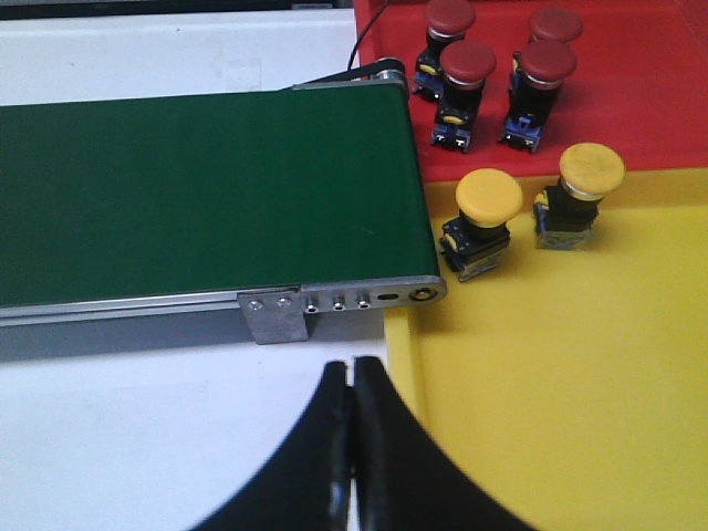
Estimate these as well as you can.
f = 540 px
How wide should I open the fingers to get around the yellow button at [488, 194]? Probably around 3.6 centimetres.
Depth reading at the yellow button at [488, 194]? 31.1 centimetres from the camera.
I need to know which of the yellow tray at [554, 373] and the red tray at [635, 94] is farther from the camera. the red tray
